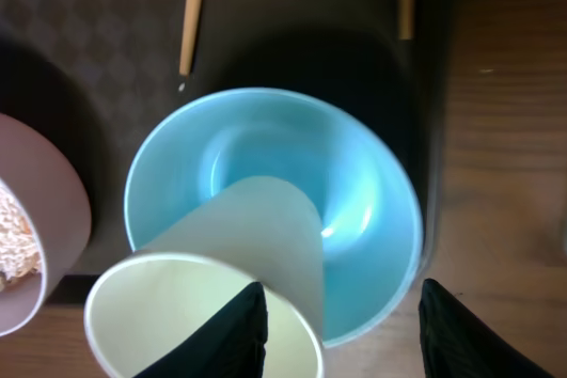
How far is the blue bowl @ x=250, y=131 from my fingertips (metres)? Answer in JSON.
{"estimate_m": 0.100}
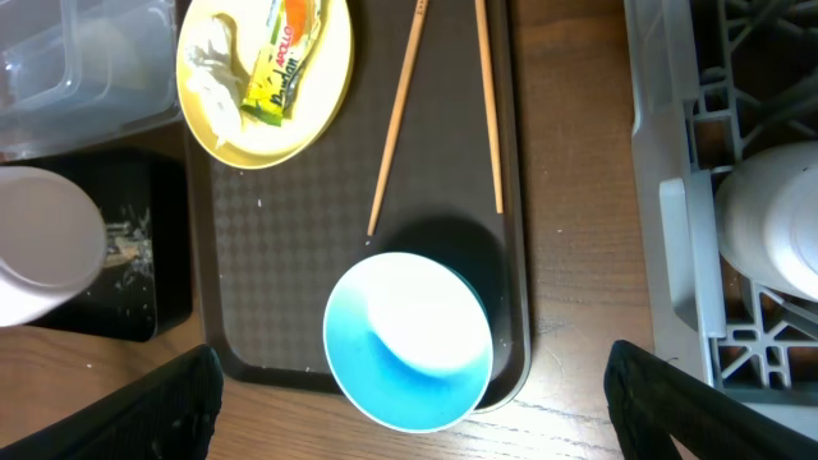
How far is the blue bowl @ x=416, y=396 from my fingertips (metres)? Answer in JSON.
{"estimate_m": 0.220}
